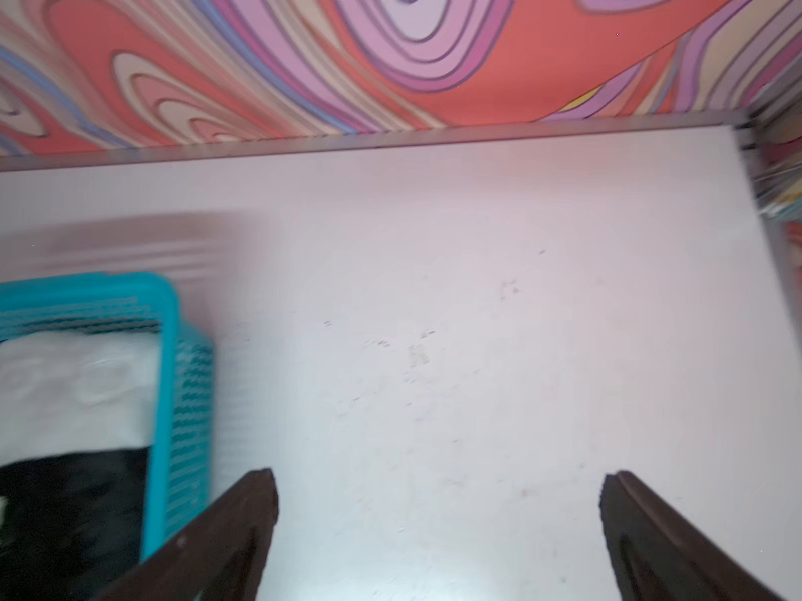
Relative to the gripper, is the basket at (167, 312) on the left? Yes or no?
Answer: yes
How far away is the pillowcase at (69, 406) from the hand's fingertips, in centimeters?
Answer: The pillowcase at (69, 406) is 35.1 cm away.
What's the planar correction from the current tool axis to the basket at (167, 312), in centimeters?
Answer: Shift 23.7 cm left and 4.5 cm down.
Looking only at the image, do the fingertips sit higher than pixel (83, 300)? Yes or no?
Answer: No.
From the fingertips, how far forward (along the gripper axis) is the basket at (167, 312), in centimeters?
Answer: 17.9 cm ahead.
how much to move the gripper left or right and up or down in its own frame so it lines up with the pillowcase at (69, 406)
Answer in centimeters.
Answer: Move 30.6 cm left and 10.2 cm down.
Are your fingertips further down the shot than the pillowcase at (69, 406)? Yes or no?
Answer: Yes.
